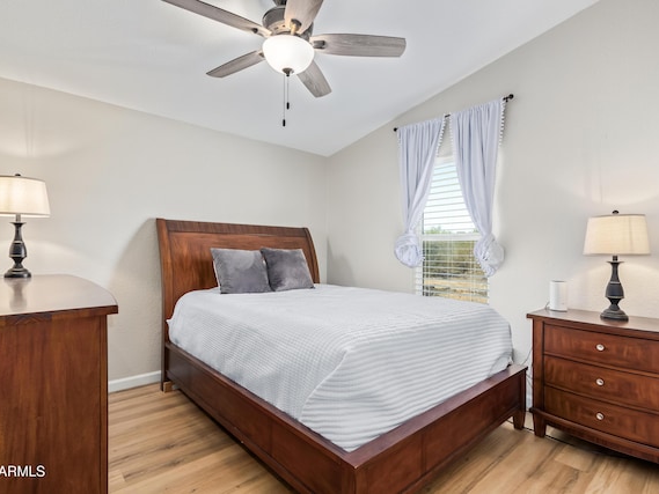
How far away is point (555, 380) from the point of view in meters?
2.23

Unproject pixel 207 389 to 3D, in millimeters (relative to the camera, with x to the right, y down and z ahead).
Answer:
(-792, 930, 2344)

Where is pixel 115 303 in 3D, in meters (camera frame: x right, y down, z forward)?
(-0.64, 0.17, 1.08)

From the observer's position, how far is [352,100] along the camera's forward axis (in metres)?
3.30

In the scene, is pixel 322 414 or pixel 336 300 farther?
pixel 336 300

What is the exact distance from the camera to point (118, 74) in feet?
8.59

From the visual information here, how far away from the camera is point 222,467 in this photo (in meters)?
1.95

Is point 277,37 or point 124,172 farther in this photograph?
point 124,172

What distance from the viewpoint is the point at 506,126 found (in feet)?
9.47

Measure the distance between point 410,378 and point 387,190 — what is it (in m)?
2.47

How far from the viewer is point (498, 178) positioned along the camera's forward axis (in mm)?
2928

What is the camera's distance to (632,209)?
2306 mm

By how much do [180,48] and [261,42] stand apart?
1.76 feet

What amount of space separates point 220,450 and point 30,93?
9.30 feet

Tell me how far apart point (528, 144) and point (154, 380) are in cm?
367

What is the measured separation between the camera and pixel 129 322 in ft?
9.99

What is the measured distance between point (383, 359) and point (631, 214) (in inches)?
74.0

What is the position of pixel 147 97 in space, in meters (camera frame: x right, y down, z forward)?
(-1.48, -1.22, 2.94)

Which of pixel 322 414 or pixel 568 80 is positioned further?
pixel 568 80

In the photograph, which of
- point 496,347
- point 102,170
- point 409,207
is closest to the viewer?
point 496,347

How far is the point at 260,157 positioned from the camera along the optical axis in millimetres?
3911

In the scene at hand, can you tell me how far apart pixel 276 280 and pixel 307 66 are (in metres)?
1.85

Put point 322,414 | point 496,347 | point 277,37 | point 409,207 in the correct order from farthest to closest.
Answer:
point 409,207, point 496,347, point 277,37, point 322,414
